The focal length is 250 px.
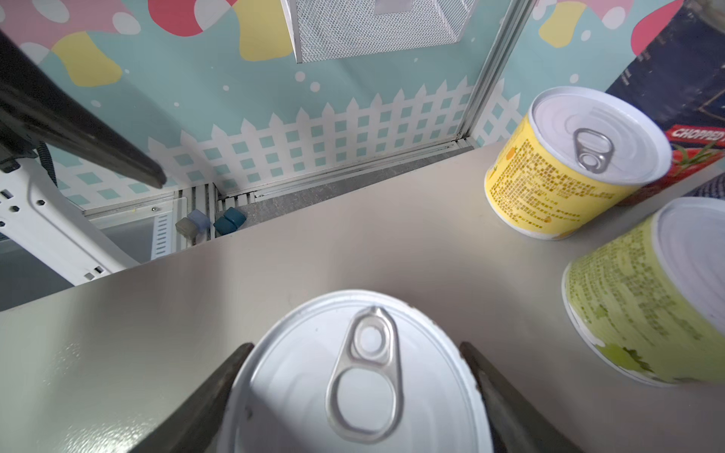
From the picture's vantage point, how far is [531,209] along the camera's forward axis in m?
0.17

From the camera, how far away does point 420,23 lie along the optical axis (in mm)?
341

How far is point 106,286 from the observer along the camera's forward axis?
0.16m

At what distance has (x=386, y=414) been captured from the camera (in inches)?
2.83

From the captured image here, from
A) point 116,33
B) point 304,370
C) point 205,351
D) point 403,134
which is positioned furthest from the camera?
point 403,134

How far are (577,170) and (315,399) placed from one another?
158 millimetres

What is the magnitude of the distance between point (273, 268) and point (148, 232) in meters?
0.58

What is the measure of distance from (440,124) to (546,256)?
64.6 centimetres

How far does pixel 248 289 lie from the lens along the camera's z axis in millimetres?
158

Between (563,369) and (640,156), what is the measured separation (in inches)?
4.63

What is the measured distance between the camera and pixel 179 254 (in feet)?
0.55

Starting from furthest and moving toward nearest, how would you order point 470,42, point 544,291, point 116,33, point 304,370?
point 470,42 → point 116,33 → point 544,291 → point 304,370

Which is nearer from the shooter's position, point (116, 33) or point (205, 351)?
point (205, 351)

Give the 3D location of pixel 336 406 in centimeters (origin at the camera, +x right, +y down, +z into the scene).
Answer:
(-0.6, 5.1, 7.3)

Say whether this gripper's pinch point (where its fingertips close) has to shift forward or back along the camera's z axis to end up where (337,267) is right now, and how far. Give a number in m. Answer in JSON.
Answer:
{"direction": "forward", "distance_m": 0.072}

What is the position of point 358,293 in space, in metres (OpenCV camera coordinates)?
(0.001, 0.024, 0.085)

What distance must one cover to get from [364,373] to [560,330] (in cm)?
14.3

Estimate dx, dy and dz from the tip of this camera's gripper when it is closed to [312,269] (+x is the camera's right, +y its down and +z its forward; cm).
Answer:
(-2.7, -1.8, 7.1)

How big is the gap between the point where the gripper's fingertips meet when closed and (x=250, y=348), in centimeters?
3.9

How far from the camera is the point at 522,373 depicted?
139 millimetres

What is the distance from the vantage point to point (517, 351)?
145mm

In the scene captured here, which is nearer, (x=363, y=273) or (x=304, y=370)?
(x=304, y=370)

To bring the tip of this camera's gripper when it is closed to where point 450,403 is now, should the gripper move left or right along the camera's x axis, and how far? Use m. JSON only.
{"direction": "right", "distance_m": 0.028}

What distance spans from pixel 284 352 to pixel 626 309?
6.37 inches

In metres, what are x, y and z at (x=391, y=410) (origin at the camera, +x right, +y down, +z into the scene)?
(0.010, 0.052, 0.072)

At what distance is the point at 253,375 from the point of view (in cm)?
7.7
